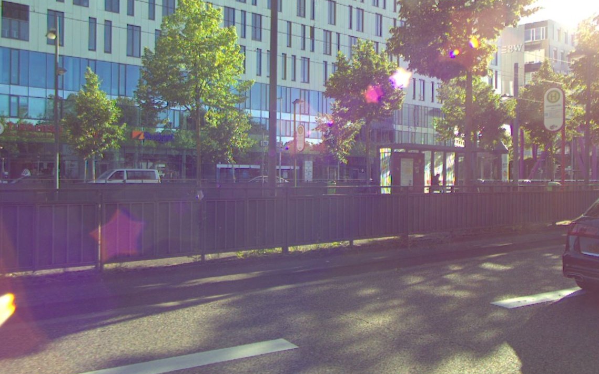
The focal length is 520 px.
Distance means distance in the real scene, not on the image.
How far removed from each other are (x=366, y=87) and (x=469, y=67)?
16.8 metres

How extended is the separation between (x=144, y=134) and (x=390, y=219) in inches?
1524

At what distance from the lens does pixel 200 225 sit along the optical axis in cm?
677

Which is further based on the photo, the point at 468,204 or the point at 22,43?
the point at 22,43

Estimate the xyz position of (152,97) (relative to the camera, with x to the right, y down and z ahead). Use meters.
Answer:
(-5.62, -3.28, 19.22)

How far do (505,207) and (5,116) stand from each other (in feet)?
121

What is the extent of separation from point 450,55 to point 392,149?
1785 cm

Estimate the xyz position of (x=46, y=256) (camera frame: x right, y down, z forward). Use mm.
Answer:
(-2796, 747, 5475)

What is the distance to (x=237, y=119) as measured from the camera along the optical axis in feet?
116

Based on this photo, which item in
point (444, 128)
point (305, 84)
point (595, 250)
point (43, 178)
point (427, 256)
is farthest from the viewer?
point (305, 84)

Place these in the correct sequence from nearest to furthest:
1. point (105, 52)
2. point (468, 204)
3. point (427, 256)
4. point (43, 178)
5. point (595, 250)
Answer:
point (595, 250)
point (427, 256)
point (468, 204)
point (43, 178)
point (105, 52)

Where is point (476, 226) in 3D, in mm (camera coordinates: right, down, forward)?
(3665, 775, 11382)

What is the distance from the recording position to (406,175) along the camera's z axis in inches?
1166

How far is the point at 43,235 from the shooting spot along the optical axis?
5503 millimetres

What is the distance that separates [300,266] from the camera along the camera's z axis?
7184 millimetres

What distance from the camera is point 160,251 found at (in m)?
6.44

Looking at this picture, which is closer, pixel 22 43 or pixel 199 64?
pixel 199 64

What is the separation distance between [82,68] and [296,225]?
25200 mm

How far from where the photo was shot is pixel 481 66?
41.9 ft

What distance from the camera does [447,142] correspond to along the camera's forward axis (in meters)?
29.4

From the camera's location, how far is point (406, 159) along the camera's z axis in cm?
2969

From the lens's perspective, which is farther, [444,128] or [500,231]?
[444,128]

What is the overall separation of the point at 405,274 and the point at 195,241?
305 centimetres
